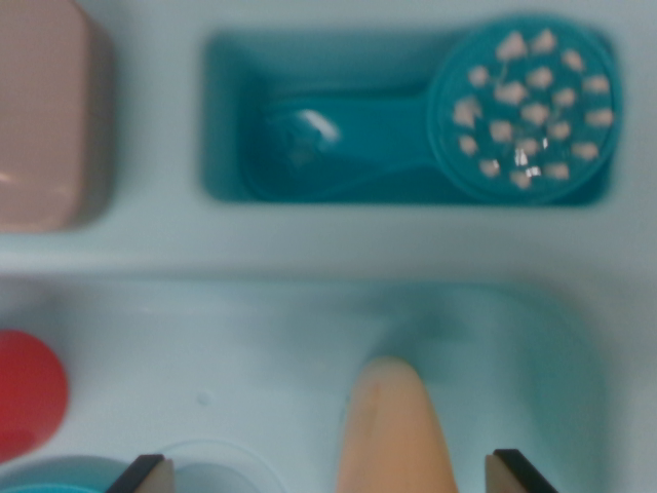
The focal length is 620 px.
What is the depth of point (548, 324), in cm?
16.1
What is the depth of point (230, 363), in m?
0.201
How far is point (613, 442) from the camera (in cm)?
14.0
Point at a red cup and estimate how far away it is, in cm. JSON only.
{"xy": [33, 375], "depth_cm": 18.5}
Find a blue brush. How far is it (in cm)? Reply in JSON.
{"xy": [516, 118], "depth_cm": 12.9}
